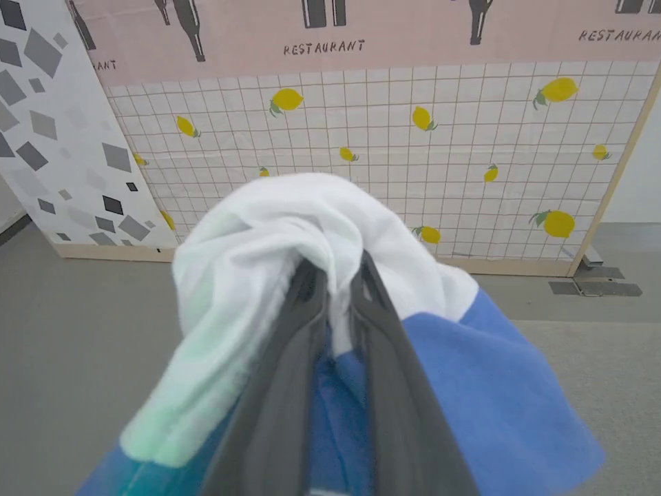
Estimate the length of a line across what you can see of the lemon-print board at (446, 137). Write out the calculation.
Real size: about 125.0 cm
Edge pixels: (127, 137), (633, 137)
Size in pixels = 633 - 127 = 506 px
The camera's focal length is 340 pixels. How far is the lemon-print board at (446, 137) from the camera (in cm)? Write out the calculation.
Depth = focal length * real size / size in pixels = 340 * 125.0 / 506 = 84.0 cm
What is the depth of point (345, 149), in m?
0.858
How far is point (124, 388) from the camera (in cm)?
90.3
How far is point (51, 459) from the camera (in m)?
0.777
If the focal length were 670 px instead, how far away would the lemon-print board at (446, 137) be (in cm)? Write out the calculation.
Depth = focal length * real size / size in pixels = 670 * 125.0 / 506 = 165.5 cm
